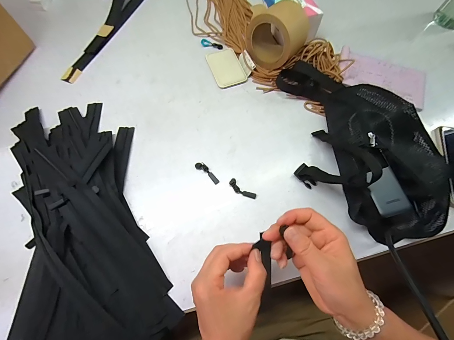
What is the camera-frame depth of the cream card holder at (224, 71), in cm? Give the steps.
Edge pixels: (218, 51), (234, 86)
Real size parallel to the image plane ≈ 8.8 cm
Size in the image = √((234 − 218)² + (86 − 51)²) = 38 px
Focal length ≈ 220 px
Distance from the camera = focal length × real size ÷ size in the image = 220 × 8.8 ÷ 38 = 50.9 cm
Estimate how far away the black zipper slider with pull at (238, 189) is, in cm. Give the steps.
Edge pixels: (229, 181), (255, 199)
Real size parallel to the image plane ≈ 5.6 cm
Size in the image = √((255 − 229)² + (199 − 181)²) = 32 px
Distance from the camera = focal length × real size ÷ size in the image = 220 × 5.6 ÷ 32 = 38.5 cm
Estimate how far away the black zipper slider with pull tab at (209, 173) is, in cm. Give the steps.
Edge pixels: (196, 163), (219, 182)
Real size parallel to the image plane ≈ 5.6 cm
Size in the image = √((219 − 196)² + (182 − 163)²) = 30 px
Distance from the camera = focal length × real size ÷ size in the image = 220 × 5.6 ÷ 30 = 41.1 cm
